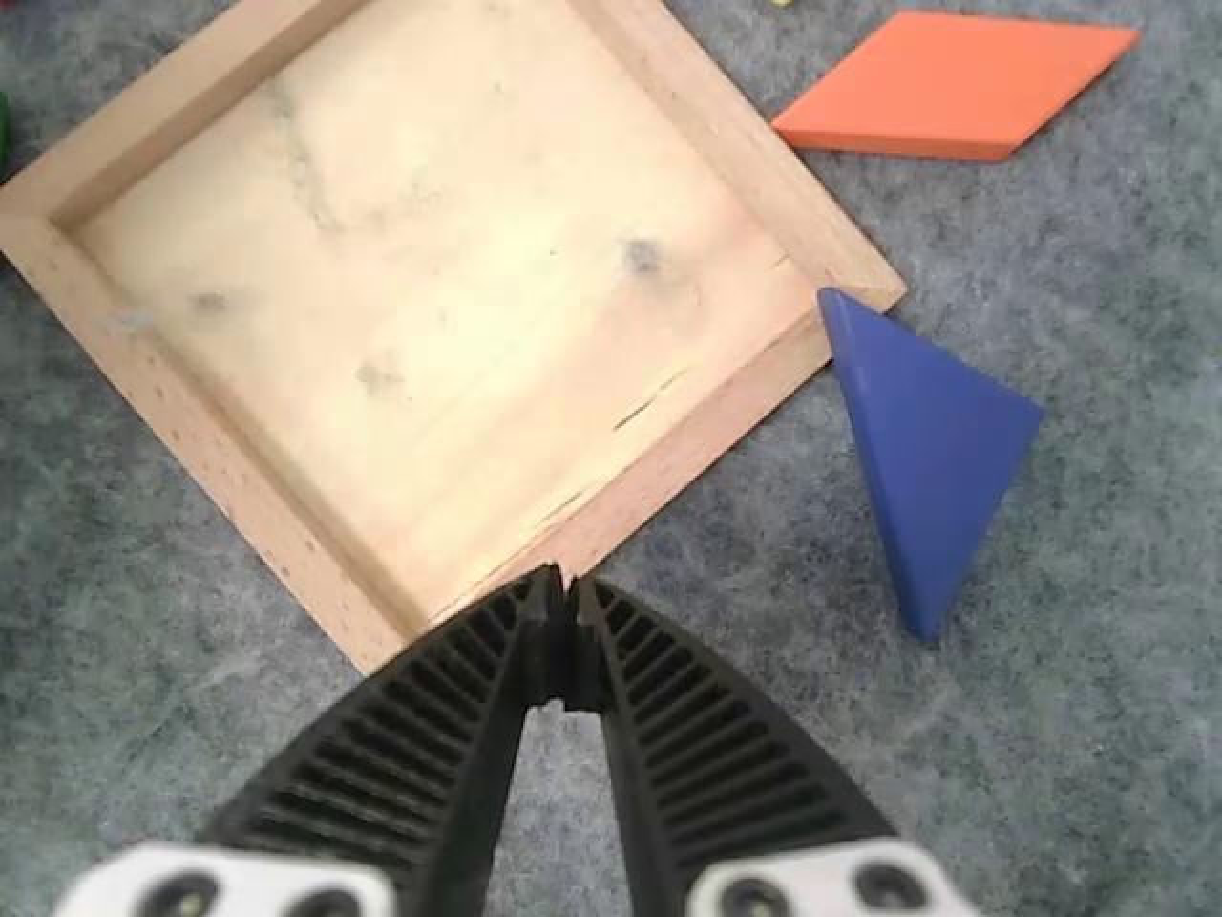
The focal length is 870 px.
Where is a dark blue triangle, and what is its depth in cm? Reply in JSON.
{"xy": [925, 449], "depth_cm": 16.1}
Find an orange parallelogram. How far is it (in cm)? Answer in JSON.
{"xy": [955, 83], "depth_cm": 17.0}
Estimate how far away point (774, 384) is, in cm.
16.6
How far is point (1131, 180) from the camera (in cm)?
17.6
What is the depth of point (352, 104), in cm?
17.1
